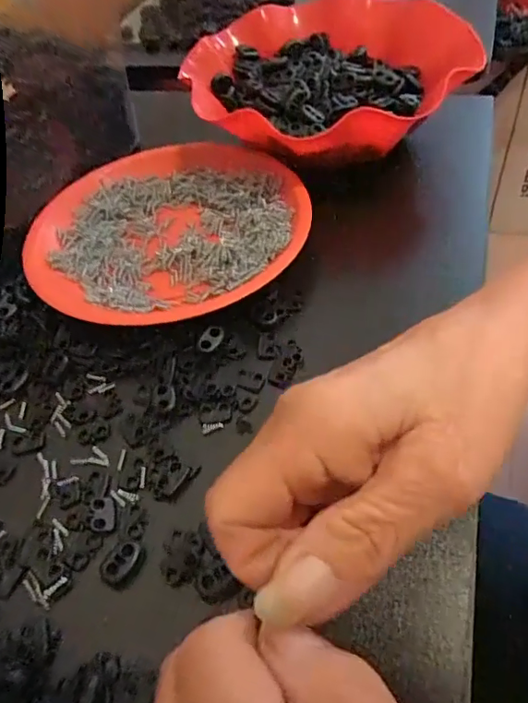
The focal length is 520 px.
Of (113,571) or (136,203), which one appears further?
(136,203)

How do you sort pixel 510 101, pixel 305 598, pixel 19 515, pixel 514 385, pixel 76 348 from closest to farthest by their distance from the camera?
pixel 305 598
pixel 514 385
pixel 19 515
pixel 76 348
pixel 510 101

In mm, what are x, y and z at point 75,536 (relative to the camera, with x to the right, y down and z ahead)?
(-93, 91, 257)

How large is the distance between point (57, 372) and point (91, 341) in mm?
28

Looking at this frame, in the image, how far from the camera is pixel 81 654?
0.222 meters

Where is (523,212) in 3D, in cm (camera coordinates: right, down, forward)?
(69.2, -37.0, 139.1)

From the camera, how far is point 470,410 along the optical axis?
15.2 centimetres

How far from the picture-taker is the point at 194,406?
11.74 inches

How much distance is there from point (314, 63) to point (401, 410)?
0.383m

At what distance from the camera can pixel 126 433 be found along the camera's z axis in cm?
29.2

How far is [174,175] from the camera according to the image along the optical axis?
0.428 metres

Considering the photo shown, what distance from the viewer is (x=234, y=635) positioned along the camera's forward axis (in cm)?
13.0

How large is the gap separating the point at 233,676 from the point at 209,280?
10.45 inches

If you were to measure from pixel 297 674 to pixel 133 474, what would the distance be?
0.555 ft

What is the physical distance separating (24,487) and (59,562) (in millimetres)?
51

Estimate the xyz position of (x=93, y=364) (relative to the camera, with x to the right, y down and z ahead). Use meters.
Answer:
(-0.105, 0.008, 0.323)

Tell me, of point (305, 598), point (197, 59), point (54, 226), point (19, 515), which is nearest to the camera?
point (305, 598)

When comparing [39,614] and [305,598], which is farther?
[39,614]

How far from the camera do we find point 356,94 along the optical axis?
16.18 inches

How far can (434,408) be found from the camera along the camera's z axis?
0.498ft

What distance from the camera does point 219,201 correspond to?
40.2cm

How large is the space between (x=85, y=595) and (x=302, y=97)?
0.365 meters

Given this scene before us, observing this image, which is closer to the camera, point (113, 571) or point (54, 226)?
point (113, 571)
